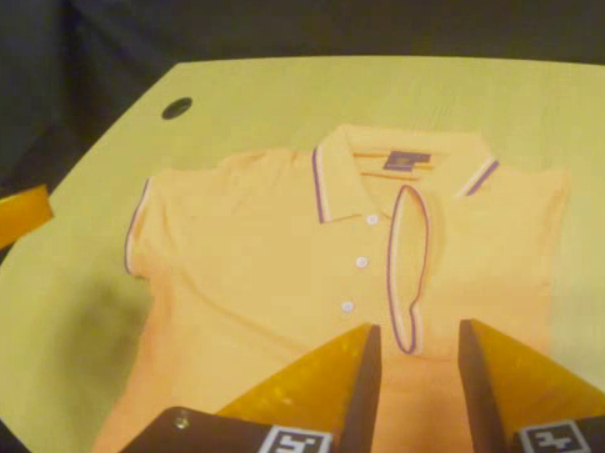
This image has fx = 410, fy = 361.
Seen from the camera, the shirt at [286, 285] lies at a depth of 0.315 m.
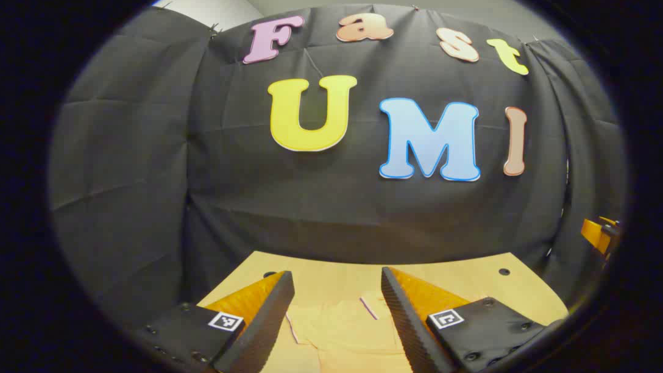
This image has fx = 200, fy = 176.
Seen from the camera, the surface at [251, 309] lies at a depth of 0.077 m.
